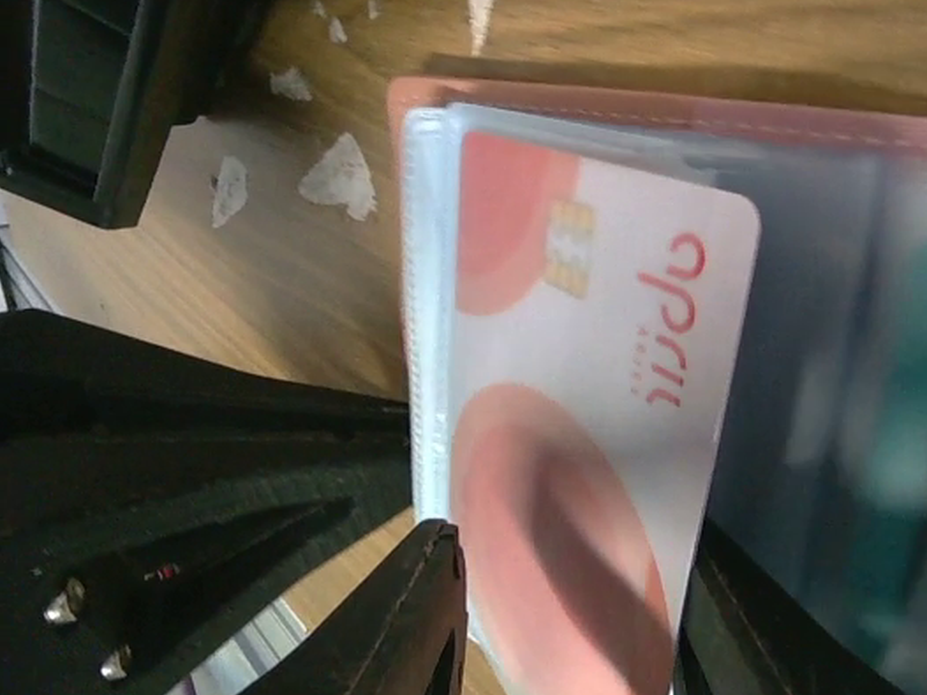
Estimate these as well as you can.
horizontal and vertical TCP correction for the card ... 0.004 m to the right / 0.041 m up
